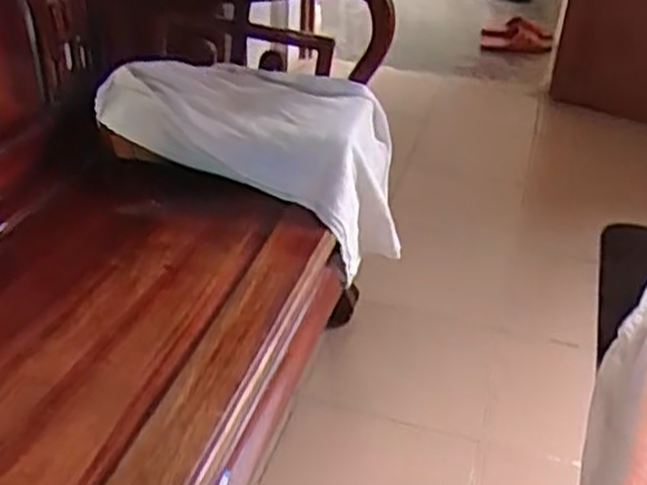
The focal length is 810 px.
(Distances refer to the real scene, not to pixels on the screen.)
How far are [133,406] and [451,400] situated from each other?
65.6cm

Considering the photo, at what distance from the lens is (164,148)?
3.626 feet

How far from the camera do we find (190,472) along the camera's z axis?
75.2 cm

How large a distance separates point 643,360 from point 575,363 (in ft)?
3.10

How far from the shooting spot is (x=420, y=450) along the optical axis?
1.27 meters

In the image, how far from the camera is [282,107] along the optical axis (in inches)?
44.50

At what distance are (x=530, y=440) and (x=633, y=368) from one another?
0.81m

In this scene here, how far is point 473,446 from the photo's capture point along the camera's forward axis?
1.28m

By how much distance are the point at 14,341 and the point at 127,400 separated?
0.18 m

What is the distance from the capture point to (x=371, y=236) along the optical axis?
3.827ft

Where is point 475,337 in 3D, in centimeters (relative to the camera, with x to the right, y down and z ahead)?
(27.8, 17.4, 150.2)

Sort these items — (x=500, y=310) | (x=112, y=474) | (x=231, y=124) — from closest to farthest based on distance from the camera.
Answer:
1. (x=112, y=474)
2. (x=231, y=124)
3. (x=500, y=310)

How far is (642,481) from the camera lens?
42.4cm

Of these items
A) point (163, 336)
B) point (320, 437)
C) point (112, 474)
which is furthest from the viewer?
point (320, 437)

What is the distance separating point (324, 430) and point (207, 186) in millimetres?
430

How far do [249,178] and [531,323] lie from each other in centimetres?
69.4

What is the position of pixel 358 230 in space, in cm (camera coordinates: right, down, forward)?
(4.9, -1.7, 114.6)

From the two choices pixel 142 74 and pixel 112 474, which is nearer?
pixel 112 474

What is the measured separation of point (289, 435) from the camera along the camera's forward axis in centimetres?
128.1

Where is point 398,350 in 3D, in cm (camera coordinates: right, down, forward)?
(12.9, 18.6, 141.0)

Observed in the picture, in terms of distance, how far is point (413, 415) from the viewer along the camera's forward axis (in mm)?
1305

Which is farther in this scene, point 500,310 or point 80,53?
point 500,310

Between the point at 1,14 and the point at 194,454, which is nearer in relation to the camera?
the point at 194,454
